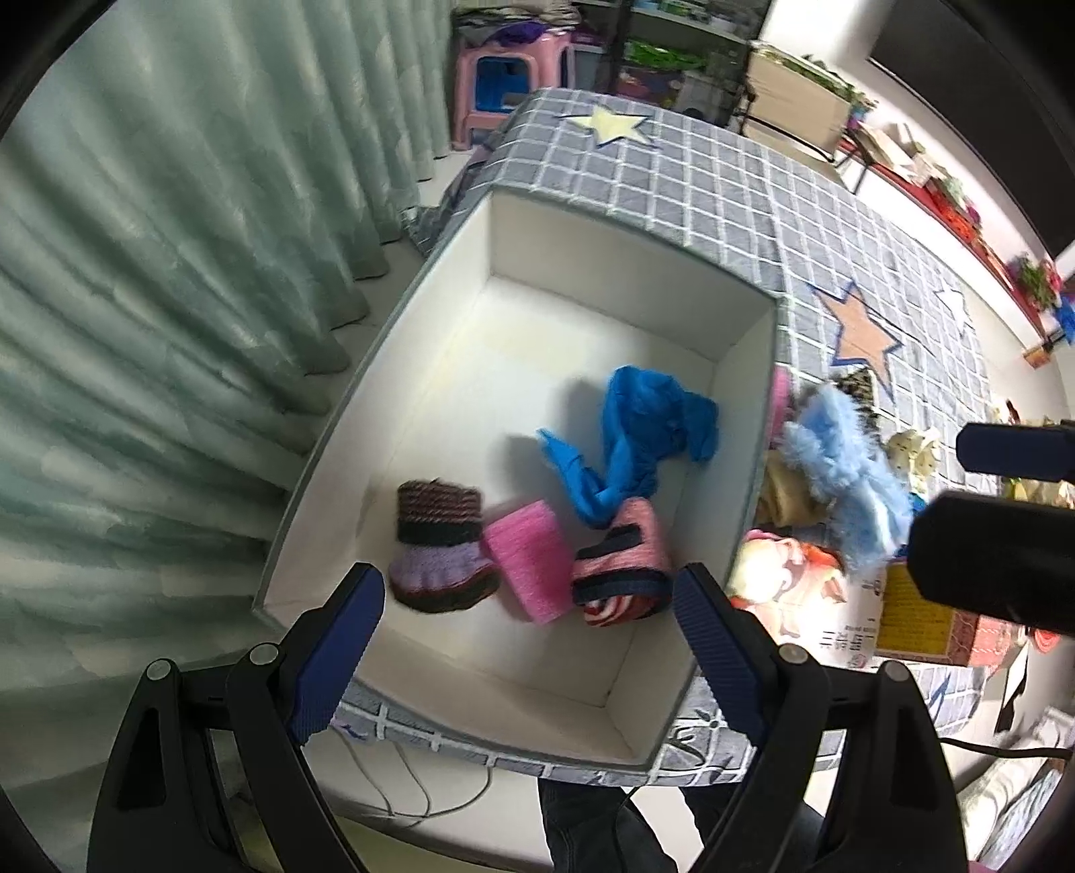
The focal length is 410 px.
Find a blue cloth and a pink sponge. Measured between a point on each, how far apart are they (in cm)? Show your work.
Blue cloth: pixel (651, 420), depth ≈ 25.5 cm
Pink sponge: pixel (531, 553), depth ≈ 23.9 cm
Difference in the image plane ≈ 11.1 cm
Depth difference = 25.5 - 23.9 = 1.6 cm
Straight-line distance = sqrt(difference in the image plane^2 + depth difference^2) = sqrt(11.1^2 + 1.6^2) = 11.2 cm
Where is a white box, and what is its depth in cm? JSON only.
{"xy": [505, 340], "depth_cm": 29.5}
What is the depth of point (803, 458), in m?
0.222
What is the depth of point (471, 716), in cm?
16.7
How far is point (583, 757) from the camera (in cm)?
14.9
